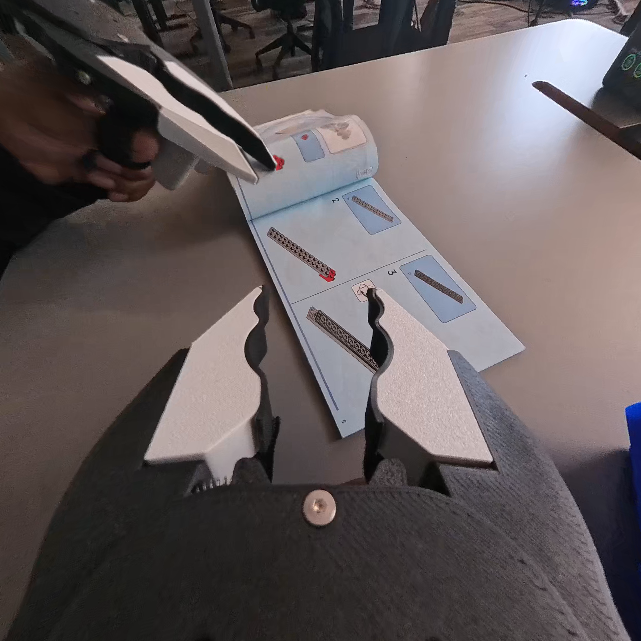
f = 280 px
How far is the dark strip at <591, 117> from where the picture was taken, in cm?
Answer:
28.9
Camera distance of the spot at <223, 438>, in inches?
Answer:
2.6
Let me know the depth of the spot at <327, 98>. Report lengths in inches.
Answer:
14.0
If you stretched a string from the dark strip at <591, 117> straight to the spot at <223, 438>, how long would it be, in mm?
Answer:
446
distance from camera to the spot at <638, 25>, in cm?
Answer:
27.3
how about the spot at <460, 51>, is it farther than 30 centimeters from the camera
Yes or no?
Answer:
Yes
